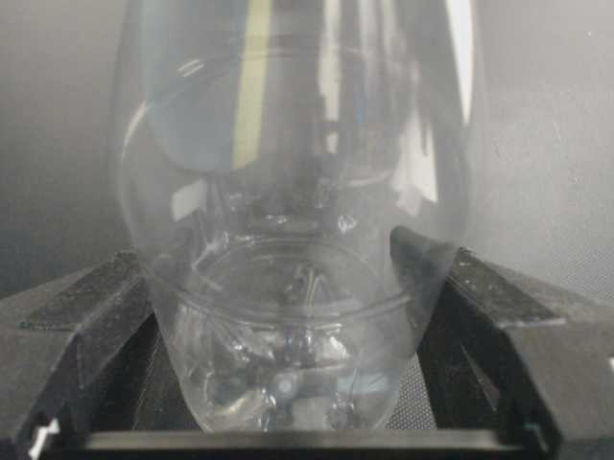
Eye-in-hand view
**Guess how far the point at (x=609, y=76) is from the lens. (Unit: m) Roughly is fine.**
0.23 m, roughly.

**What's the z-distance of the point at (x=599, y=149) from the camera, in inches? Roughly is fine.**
About 8 in from the camera.

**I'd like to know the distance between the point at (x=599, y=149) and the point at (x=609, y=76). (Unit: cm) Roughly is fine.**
It's about 4 cm.

